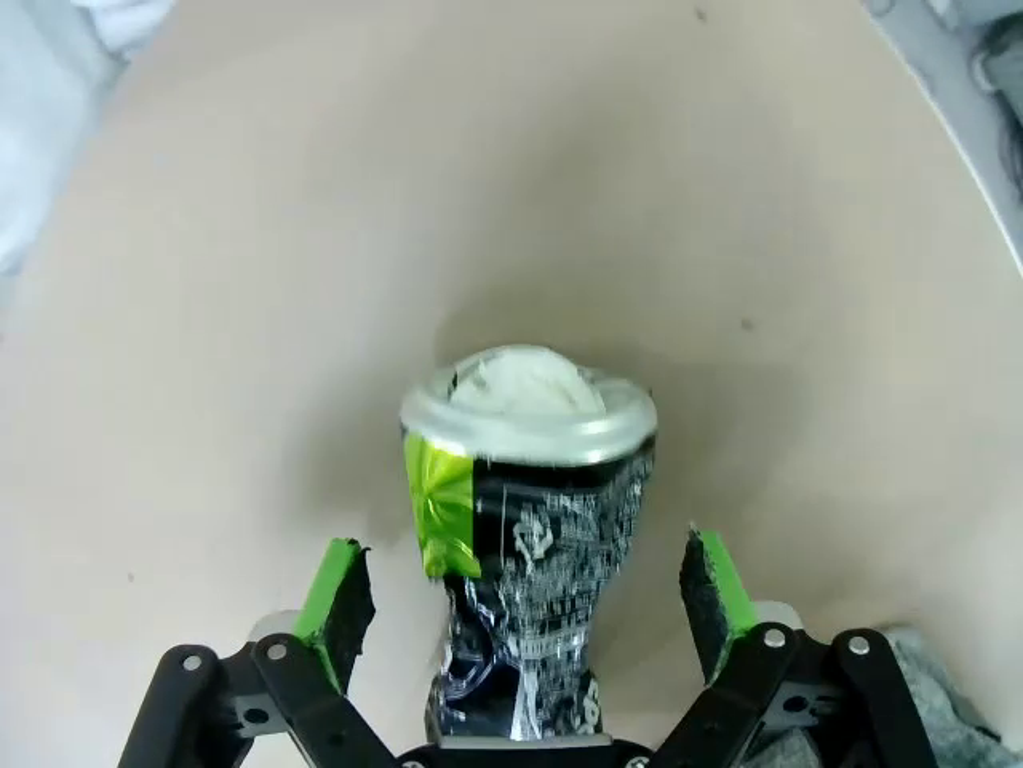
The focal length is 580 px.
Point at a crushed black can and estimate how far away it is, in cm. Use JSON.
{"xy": [528, 512], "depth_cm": 10.8}
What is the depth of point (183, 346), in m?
0.156
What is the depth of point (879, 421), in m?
0.158
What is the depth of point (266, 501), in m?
0.170
